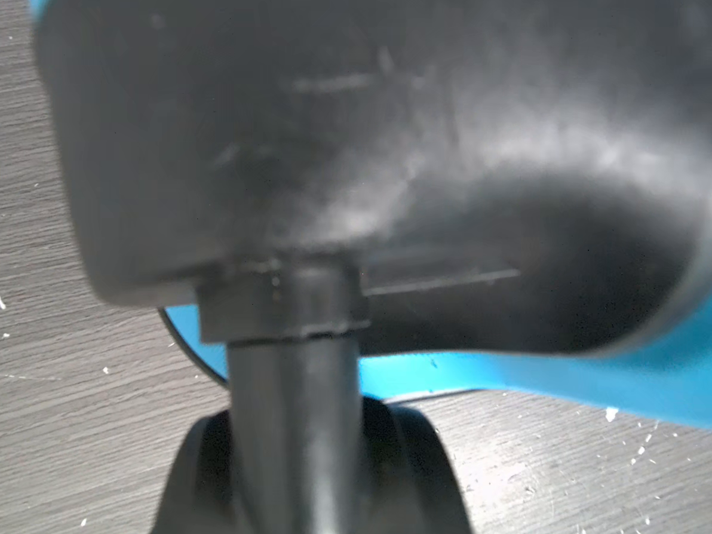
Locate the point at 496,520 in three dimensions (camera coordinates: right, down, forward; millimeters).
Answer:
(81, 140, 254)

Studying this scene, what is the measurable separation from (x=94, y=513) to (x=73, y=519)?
0.41 inches

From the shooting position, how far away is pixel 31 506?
0.634 ft

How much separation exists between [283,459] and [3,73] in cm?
29.0

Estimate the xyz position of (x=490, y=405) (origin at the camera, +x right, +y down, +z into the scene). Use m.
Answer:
(0.081, 0.079, 0.262)

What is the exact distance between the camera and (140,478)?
0.208m

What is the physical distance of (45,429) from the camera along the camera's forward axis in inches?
7.82

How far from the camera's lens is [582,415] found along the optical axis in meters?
0.276

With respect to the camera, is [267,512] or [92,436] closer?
[267,512]

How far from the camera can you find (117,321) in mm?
213

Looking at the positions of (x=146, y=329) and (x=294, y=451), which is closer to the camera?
(x=294, y=451)

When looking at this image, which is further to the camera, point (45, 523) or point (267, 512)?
point (45, 523)

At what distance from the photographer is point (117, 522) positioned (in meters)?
0.203

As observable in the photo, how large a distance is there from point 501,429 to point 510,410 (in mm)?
12

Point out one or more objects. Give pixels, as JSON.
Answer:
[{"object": "wheel housing", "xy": [401, 129]}, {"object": "black caster stem", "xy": [295, 359]}]

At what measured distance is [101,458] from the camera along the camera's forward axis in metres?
0.204

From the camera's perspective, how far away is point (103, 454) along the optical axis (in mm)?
204

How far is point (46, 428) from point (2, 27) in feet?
0.735
